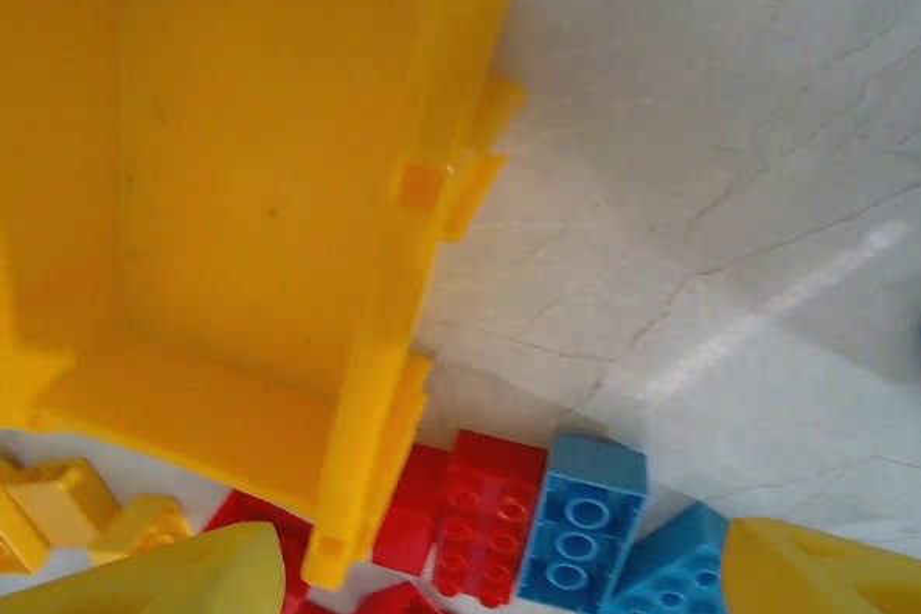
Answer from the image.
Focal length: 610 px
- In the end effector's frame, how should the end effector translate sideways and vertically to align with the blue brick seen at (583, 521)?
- 2.8 cm right; 7.1 cm down
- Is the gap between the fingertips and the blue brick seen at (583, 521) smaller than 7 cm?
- no
